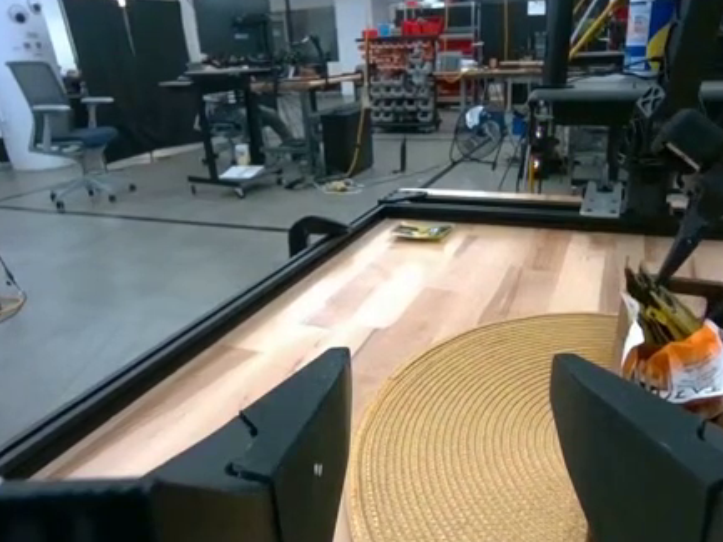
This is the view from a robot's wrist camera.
Query: What's the z-distance of the point at (224, 119) from the camera?
Result: 4.47 m
Query: If I'm looking through this camera, how far away is the point at (52, 65)?
Result: 4.24 m
Query: How do the point at (583, 531) and the point at (252, 189) compare, which is closer to the camera?
Result: the point at (583, 531)
Query: how far away is the point at (85, 504) from the camera in this shot
Result: 0.04 m
Query: From this vantage point, how far off is the point at (25, 49)?
Result: 4.14 m
